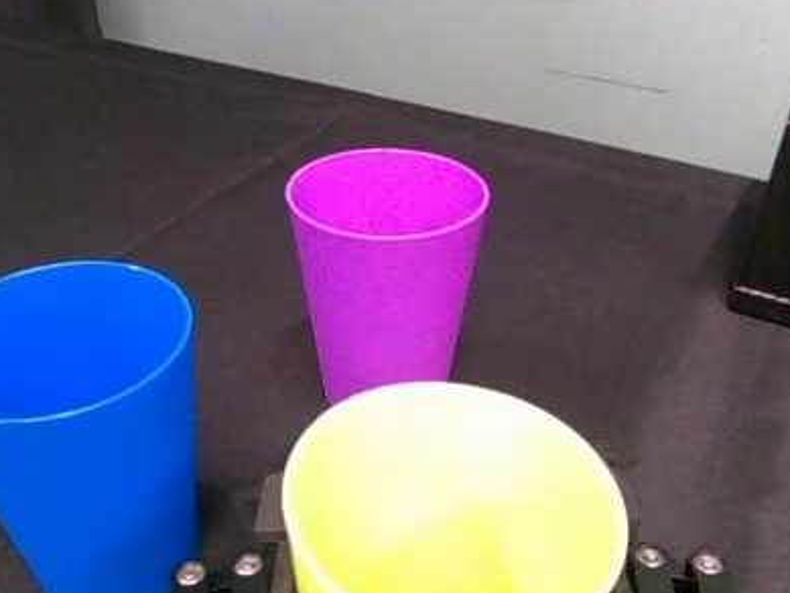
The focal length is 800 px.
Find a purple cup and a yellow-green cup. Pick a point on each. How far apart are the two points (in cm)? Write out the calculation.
Purple cup: at (384, 309), depth ≈ 24.4 cm
Yellow-green cup: at (455, 518), depth ≈ 18.5 cm
Difference in the image plane ≈ 5.2 cm
Depth difference = 24.4 - 18.5 = 5.9 cm
Distance = sqrt(difference in the image plane^2 + depth difference^2) = sqrt(5.2^2 + 5.9^2) = 7.9 cm
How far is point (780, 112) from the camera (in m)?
0.664
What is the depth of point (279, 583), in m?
0.156
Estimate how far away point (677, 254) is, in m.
0.382
